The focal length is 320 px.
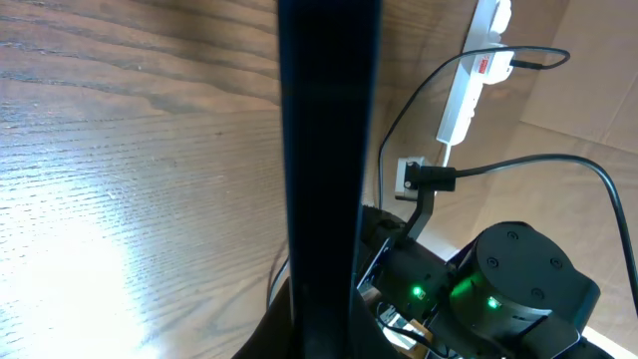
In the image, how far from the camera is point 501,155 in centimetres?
83.1

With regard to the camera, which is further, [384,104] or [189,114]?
[384,104]

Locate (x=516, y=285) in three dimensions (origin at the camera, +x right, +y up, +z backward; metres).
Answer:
(0.115, -0.062, -0.189)

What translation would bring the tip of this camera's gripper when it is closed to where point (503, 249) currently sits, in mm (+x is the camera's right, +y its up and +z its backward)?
(117, -11, -109)

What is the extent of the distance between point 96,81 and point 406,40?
0.30 metres

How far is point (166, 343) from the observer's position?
0.968 ft

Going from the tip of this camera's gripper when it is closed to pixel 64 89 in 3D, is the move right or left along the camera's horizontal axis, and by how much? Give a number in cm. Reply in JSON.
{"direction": "left", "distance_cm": 13.5}

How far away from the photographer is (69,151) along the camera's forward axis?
0.597 ft

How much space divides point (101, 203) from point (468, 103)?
0.47 meters

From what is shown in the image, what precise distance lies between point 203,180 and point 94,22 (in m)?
0.12

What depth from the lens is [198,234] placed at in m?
0.27

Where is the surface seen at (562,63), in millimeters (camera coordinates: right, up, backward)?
(533, 258, -706)

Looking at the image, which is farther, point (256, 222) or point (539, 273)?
point (256, 222)

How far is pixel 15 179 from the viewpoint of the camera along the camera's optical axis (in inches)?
6.72

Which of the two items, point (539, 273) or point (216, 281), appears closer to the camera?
point (539, 273)

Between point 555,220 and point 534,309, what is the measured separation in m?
0.77

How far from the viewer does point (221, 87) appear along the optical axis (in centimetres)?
23.0

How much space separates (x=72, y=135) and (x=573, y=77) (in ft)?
2.98

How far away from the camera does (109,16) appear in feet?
0.56

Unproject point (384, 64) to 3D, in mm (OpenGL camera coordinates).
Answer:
(67, 124, -346)

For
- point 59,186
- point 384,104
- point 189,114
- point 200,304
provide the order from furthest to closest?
point 384,104, point 200,304, point 189,114, point 59,186

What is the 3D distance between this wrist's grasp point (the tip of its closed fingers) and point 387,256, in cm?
19.4

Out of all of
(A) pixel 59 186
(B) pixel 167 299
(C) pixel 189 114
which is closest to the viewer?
(A) pixel 59 186

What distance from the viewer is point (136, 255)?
23.7 centimetres

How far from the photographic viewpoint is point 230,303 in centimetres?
33.4

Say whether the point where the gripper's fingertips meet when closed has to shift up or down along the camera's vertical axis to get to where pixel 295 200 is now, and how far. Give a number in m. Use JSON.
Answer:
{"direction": "up", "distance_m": 0.030}

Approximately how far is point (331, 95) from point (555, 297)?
0.21 m
